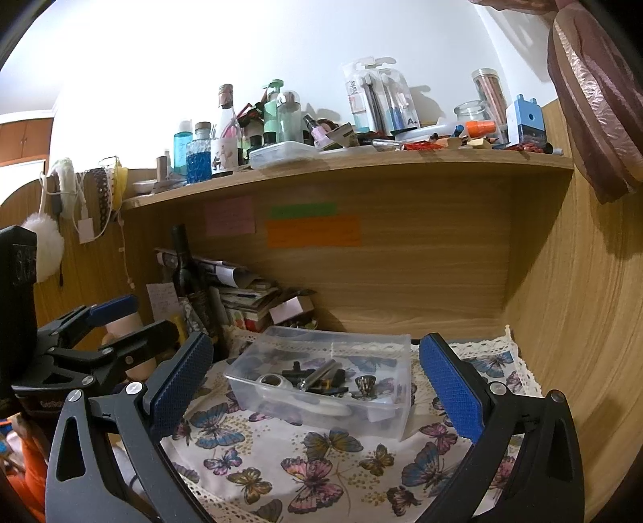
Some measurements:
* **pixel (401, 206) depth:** 441 millimeters
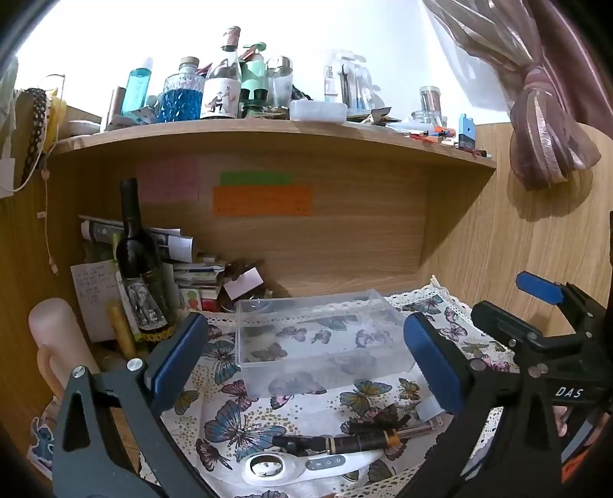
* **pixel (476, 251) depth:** 410 millimeters
